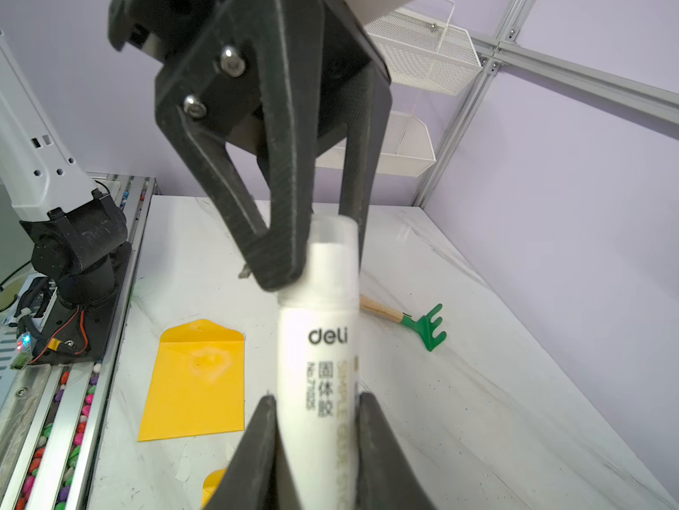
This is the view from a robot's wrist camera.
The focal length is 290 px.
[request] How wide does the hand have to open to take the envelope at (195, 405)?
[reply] 11.0 centimeters.
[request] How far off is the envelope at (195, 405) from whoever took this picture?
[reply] 34.5 centimeters.
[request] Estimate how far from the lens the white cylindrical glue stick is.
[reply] 7.2 centimeters.
